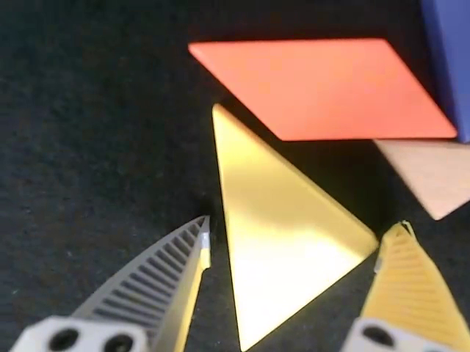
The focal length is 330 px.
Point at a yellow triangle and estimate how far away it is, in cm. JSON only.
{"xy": [296, 241], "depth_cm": 11.2}
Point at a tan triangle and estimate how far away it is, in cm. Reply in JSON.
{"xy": [433, 168], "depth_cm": 9.9}
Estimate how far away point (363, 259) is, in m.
0.121
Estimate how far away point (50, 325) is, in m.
0.070
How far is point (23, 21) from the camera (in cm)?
9.0
